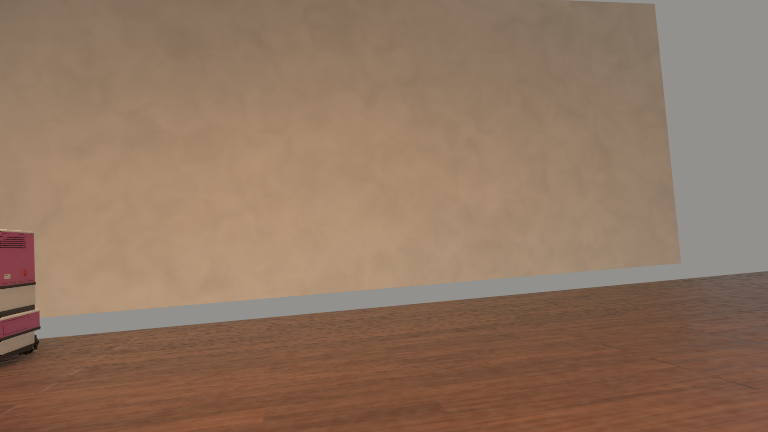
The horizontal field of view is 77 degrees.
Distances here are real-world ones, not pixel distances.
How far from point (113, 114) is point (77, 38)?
0.852 metres

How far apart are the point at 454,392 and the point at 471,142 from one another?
176.58 inches

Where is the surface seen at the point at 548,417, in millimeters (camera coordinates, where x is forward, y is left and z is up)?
(1294, -438, -536)

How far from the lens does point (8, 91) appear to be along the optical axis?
4801 mm

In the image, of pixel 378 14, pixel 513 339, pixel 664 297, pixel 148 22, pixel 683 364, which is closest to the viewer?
pixel 683 364

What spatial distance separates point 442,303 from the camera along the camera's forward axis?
3785 mm

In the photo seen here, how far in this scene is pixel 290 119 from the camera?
17.488 ft

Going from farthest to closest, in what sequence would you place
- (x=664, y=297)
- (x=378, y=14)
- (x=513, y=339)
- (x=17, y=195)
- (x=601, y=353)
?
(x=378, y=14) → (x=17, y=195) → (x=664, y=297) → (x=513, y=339) → (x=601, y=353)

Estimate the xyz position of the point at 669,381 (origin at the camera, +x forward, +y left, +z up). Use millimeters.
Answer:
(1525, -896, -519)

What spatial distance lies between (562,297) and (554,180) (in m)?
2.579

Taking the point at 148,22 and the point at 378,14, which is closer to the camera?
the point at 148,22

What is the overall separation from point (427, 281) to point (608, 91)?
3360 mm

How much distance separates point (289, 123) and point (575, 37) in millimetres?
3739

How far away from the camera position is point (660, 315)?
8.732 ft

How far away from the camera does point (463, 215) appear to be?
5.648m

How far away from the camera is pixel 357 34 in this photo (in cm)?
554.9

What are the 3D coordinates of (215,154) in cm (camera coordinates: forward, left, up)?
(514.8, 178.5, 65.1)

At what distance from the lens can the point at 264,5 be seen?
5.363 meters

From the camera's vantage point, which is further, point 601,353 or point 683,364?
point 601,353

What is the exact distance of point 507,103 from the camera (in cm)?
585.9

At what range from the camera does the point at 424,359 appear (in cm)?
202.2

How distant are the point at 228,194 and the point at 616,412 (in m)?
4.529

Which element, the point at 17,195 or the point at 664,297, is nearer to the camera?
the point at 664,297
